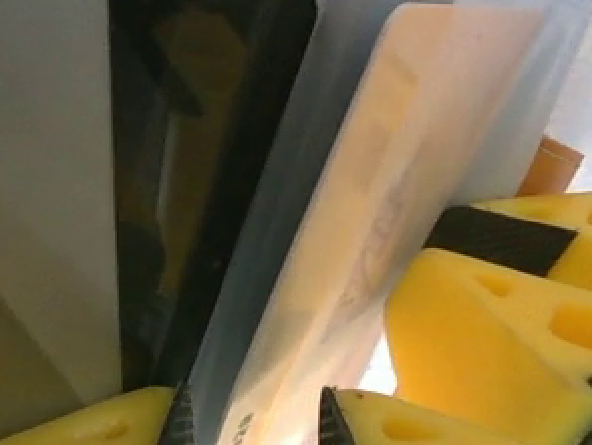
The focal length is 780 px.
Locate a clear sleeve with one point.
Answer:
(283, 231)

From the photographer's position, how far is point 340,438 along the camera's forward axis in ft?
0.273

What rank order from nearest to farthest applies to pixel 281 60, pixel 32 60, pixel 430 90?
pixel 32 60 → pixel 281 60 → pixel 430 90

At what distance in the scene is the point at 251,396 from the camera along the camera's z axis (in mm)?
111

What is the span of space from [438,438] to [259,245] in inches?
1.29

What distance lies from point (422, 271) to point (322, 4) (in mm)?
50

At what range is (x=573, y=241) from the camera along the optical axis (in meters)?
0.132

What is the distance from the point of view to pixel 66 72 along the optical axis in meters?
0.062

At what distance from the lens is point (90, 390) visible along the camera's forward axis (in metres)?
0.085

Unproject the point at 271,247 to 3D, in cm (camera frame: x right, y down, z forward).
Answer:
(-0.3, 0.3, 10.1)

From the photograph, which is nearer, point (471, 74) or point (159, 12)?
point (159, 12)

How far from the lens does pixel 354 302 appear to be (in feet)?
0.409

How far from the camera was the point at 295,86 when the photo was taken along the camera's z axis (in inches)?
3.52

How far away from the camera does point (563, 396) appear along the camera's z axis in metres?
0.095

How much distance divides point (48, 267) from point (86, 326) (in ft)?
0.034

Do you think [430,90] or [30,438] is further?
[430,90]

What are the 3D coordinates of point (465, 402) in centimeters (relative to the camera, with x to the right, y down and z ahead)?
(2.3, 2.5, 11.3)

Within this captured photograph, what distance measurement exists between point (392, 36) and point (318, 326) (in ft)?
0.154
